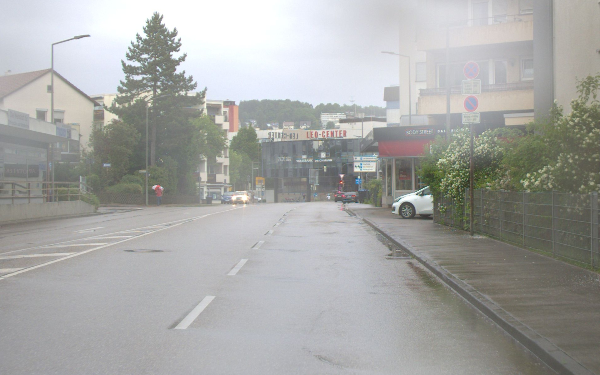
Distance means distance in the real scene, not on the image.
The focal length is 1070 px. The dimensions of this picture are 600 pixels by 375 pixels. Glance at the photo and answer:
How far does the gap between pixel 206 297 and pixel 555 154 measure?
31.6ft

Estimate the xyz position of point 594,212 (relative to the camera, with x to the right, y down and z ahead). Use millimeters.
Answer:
(4693, 447, 16926)

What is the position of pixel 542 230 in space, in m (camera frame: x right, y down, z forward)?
(4.45, 0.84, 19.47)

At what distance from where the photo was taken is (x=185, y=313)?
11461 millimetres

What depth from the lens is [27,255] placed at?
19146 mm

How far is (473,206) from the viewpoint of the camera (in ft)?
92.1

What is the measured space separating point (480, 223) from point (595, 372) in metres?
17.7

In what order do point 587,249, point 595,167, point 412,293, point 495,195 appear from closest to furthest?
point 412,293
point 587,249
point 595,167
point 495,195

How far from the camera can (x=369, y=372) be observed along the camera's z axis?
27.4 ft

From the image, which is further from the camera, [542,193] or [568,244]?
[542,193]

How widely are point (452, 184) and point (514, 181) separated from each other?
5.92 metres

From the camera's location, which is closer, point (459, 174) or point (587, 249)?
point (587, 249)

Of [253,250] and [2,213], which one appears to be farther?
[2,213]

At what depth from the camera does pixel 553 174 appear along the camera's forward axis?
17.0 m

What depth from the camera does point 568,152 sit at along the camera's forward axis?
17405 millimetres

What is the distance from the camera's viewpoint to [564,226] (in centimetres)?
1763

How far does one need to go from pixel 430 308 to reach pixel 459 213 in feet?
61.5

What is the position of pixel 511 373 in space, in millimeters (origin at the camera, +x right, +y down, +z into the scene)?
(1665, 1475, 8371)

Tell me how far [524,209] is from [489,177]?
6.72 meters

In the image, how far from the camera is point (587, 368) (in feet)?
26.4

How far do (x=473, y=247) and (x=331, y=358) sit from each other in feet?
41.9

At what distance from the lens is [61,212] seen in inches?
1839

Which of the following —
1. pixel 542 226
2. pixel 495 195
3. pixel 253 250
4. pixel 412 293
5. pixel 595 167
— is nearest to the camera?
pixel 412 293
